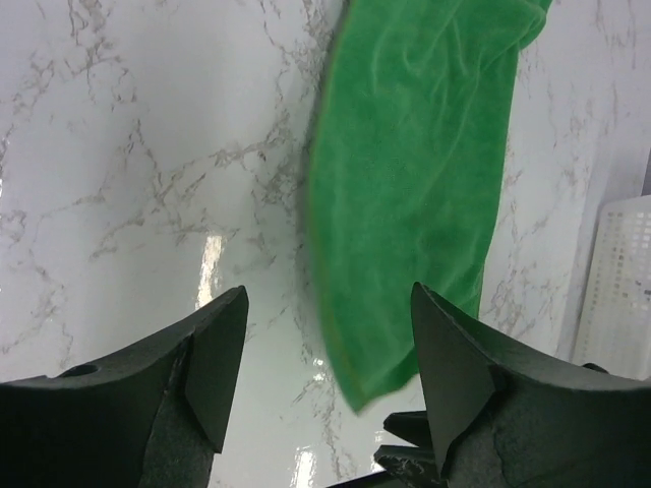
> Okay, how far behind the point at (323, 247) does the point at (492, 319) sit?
About 15.8 cm.
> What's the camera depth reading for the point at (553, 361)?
About 8.1 cm.
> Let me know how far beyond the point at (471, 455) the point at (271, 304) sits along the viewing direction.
About 23.9 cm.
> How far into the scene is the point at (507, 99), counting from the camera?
About 42.4 cm.
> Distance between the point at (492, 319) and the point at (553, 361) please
About 45.1 cm.
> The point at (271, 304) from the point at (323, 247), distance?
About 6.5 cm.
